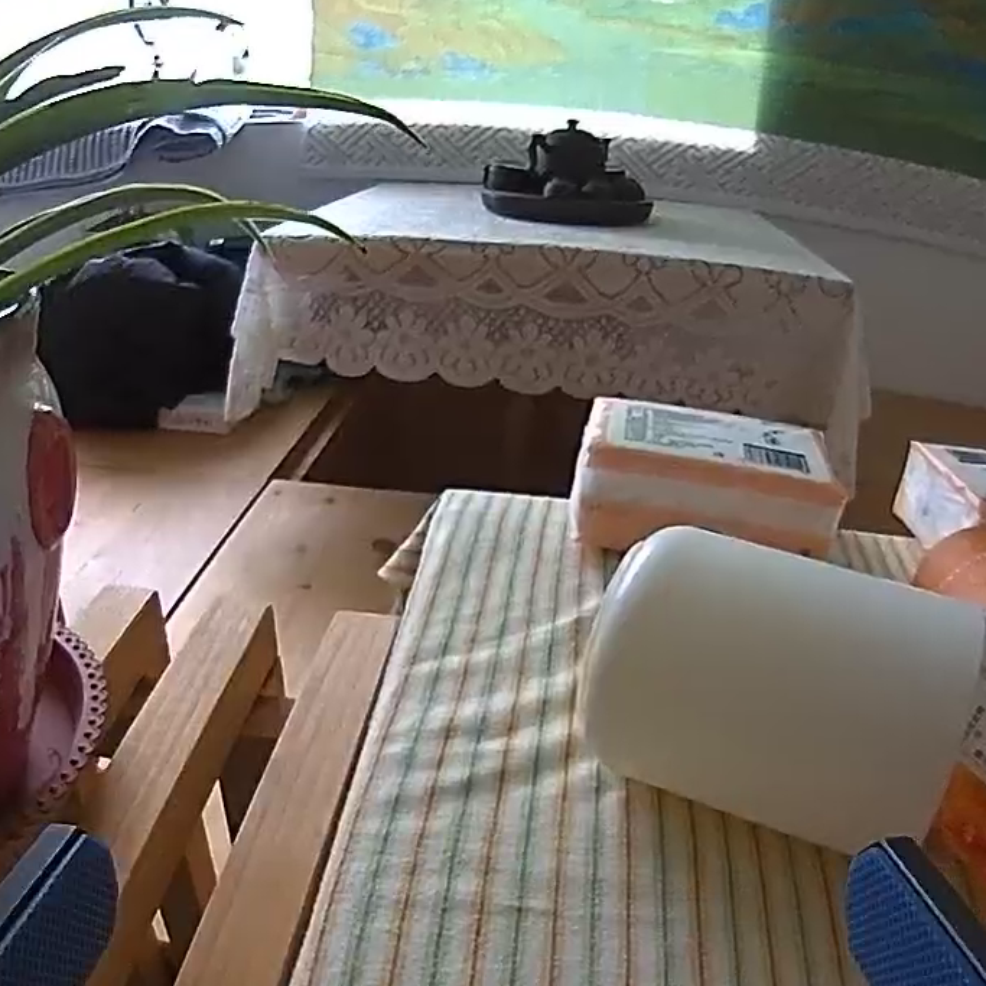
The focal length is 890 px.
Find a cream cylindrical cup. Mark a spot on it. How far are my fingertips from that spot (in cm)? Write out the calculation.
Where the fingertips would meet: pixel (483, 804), depth ≈ 13.1 cm
Cream cylindrical cup: pixel (786, 692), depth ≈ 20.4 cm
Ahead = object depth - fingertip depth = 20.4 - 13.1 = 7.3 cm
Right of the fingertips ≈ 7.3 cm
Down from the fingertips ≈ -0.6 cm
Distance = √(ahead² + right² + down²) = √(7.3² + 7.3² + (-0.6)²) = 10.3 cm
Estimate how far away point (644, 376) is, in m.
1.006
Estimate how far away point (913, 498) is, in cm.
40.0
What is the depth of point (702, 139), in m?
1.469
